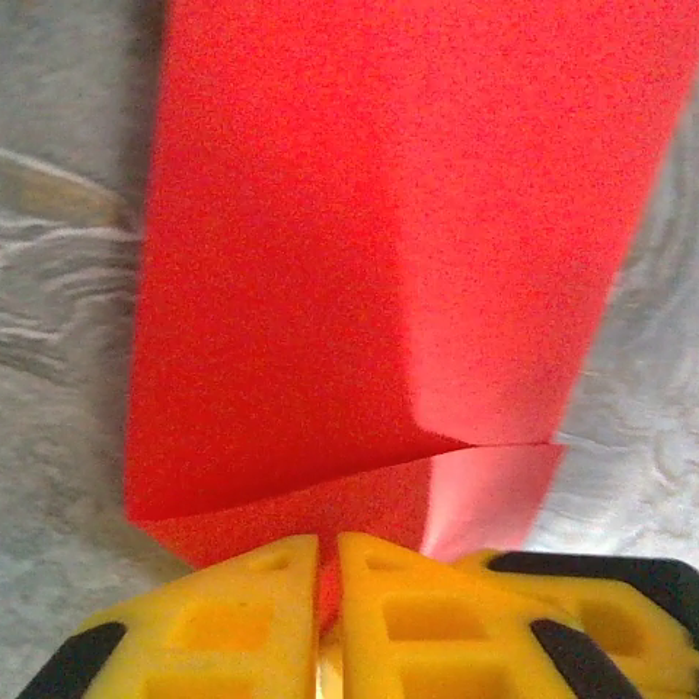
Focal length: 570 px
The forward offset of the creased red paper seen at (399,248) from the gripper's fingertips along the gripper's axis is 0.013 m.
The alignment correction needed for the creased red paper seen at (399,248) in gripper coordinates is 0.011 m right and 0.049 m up.
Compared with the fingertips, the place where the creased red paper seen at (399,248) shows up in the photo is higher.
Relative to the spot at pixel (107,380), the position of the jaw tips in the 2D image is lower.
